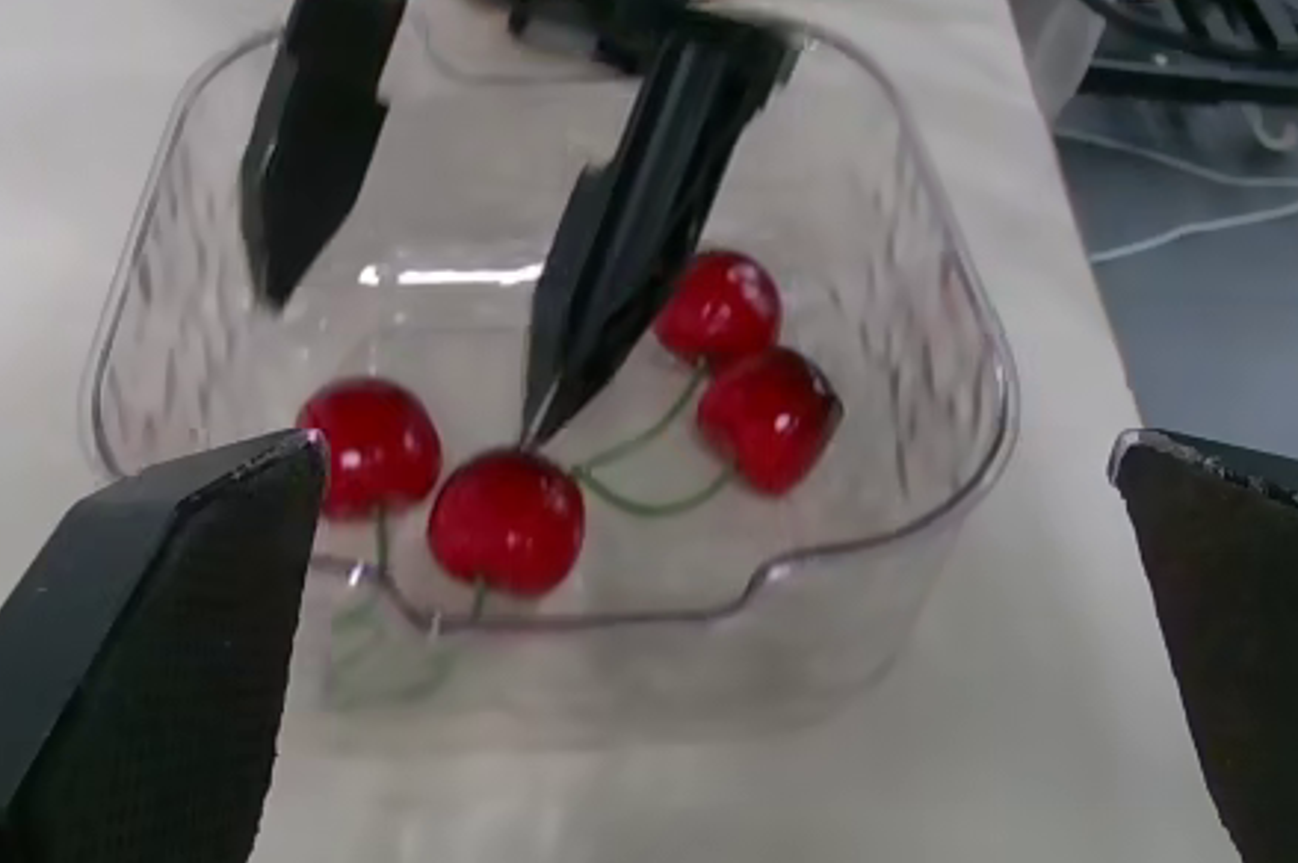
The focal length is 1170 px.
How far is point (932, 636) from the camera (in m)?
0.24
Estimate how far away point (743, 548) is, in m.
0.25
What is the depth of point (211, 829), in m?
0.07
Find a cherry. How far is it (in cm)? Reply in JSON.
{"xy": [770, 412], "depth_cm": 25.3}
